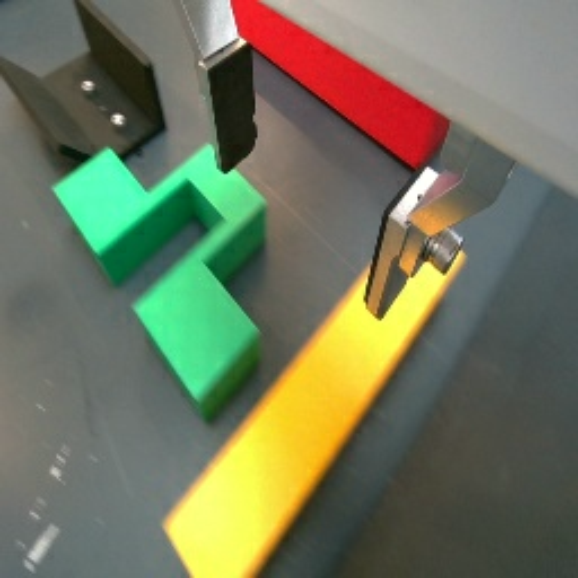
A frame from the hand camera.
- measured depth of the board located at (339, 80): 31 centimetres.
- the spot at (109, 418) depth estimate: 21 centimetres.
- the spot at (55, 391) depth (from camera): 22 centimetres.
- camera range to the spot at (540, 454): 15 centimetres.
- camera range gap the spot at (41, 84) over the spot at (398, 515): 15 centimetres.
